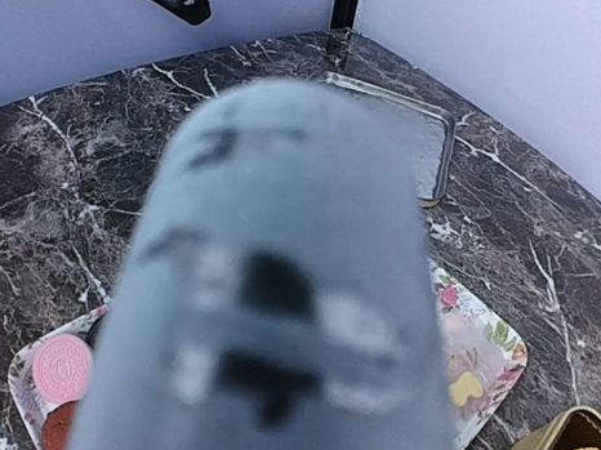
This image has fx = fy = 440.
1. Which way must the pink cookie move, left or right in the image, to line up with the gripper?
Right.
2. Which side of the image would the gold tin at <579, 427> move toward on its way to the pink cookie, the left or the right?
Left.
